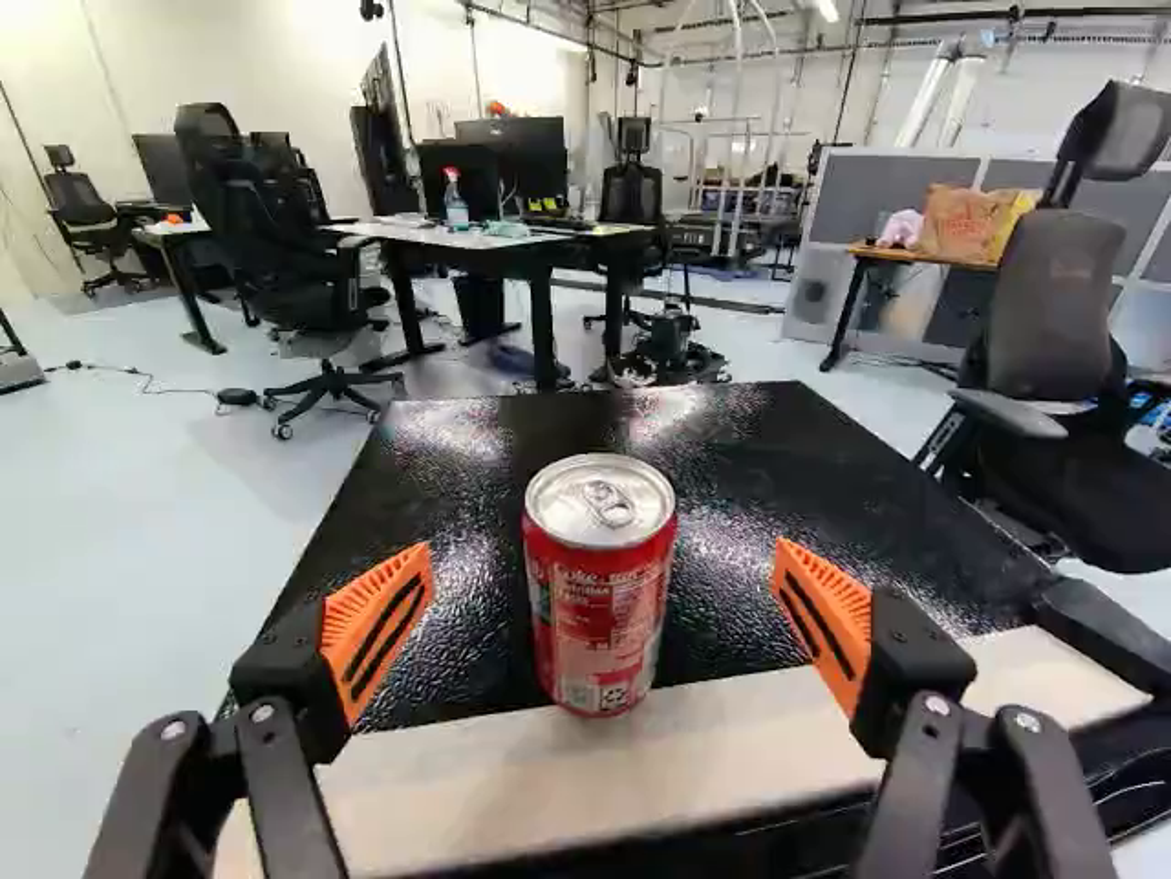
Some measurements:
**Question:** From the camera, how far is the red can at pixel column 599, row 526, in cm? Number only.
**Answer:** 14.6

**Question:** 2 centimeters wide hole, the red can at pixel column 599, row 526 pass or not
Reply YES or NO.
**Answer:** NO

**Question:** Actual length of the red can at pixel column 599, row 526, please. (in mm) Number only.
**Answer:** 110

